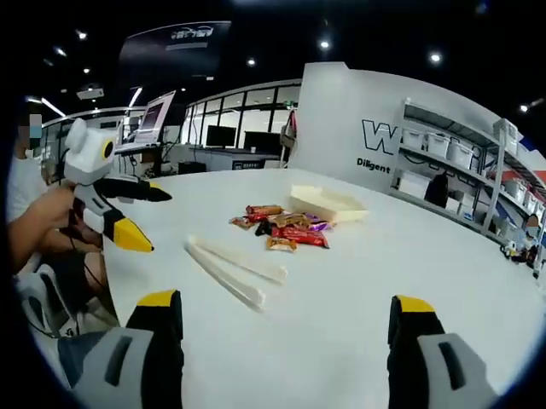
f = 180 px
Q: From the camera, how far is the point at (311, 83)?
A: about 237 cm
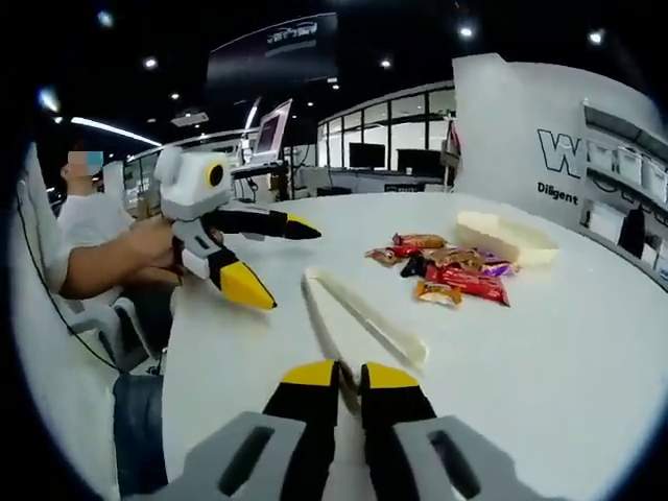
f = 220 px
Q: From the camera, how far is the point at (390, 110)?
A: about 343 cm
